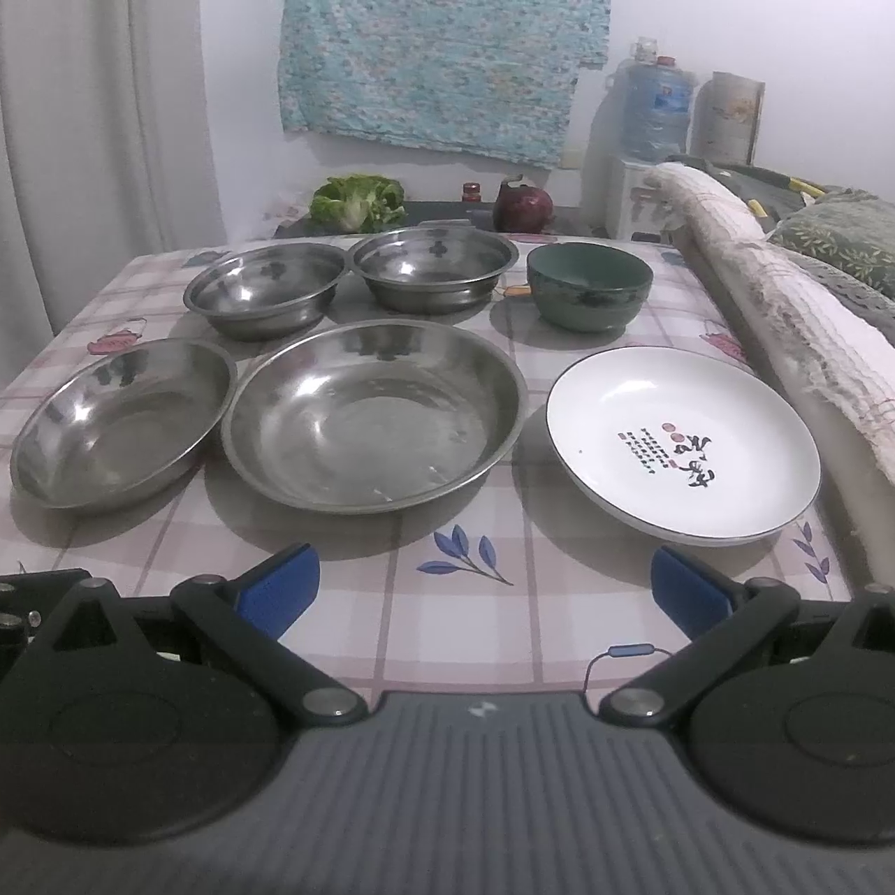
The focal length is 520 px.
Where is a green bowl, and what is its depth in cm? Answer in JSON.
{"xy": [601, 297], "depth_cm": 40.9}
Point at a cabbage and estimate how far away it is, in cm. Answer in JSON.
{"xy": [361, 203], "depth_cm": 76.7}
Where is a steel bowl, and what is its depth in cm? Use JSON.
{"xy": [369, 418], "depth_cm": 35.7}
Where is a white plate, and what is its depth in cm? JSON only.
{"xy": [683, 446], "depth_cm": 32.6}
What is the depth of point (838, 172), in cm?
174.0
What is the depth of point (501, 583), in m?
0.258
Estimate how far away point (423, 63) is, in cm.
172.7
